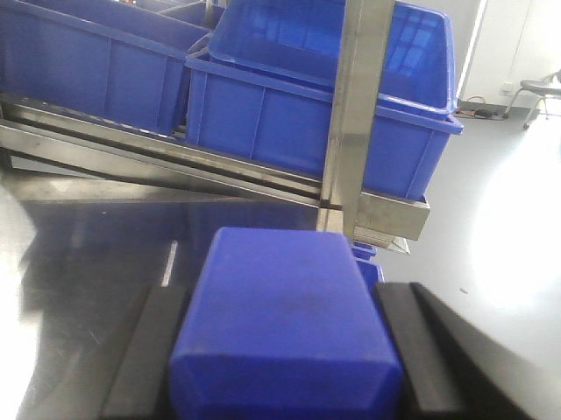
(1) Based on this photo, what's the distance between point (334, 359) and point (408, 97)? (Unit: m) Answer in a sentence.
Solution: The straight-line distance between point (334, 359) and point (408, 97) is 1.001m.
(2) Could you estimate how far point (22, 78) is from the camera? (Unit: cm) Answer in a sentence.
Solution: Point (22, 78) sits 80.9cm from the camera.
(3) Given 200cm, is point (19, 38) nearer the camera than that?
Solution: yes
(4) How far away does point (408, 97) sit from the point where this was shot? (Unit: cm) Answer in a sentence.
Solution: The depth of point (408, 97) is 100.0cm.
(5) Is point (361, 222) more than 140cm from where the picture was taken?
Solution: no
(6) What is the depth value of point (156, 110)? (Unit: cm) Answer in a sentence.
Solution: The z-distance from the camera to point (156, 110) is 81.7cm.
